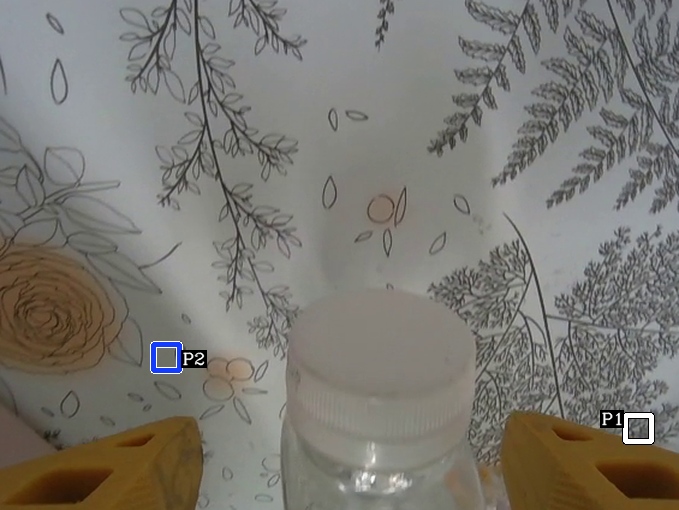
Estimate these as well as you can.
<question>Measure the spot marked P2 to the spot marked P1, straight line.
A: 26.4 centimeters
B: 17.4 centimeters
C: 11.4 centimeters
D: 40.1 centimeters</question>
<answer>B</answer>
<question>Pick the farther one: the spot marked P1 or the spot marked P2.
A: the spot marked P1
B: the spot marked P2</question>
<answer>A</answer>
